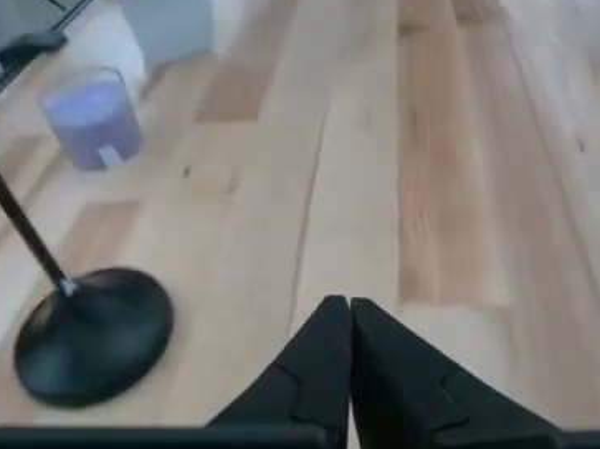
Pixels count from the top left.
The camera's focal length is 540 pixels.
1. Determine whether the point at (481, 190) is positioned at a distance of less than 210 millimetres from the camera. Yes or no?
No
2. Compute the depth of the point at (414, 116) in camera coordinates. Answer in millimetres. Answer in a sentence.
Along the camera's viewing axis, the point at (414, 116) is 325 millimetres out.
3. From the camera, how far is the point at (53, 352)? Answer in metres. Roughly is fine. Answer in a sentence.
The point at (53, 352) is at a depth of 0.22 metres.
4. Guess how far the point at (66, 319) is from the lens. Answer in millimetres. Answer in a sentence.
The point at (66, 319) has a depth from the camera of 224 millimetres.
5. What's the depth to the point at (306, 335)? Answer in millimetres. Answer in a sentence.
Seen from the camera, the point at (306, 335) lies at a depth of 85 millimetres.
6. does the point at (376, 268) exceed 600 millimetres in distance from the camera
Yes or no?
No
